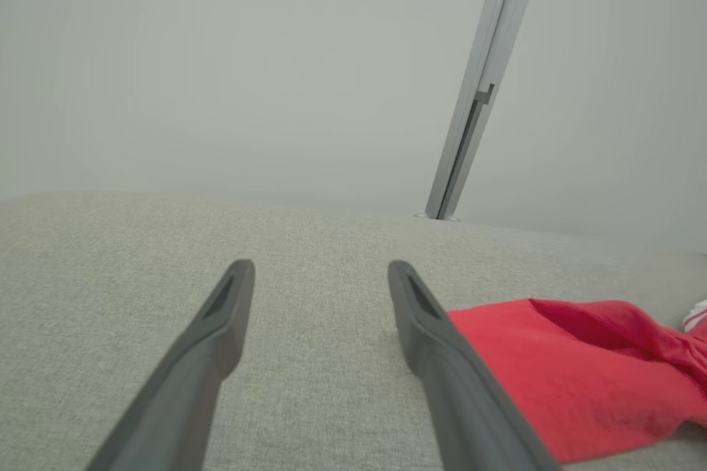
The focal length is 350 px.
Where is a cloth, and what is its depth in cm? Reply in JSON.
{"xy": [609, 377], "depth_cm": 18.6}
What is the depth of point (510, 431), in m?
0.056
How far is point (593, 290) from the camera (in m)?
0.316
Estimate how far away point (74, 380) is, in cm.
19.3
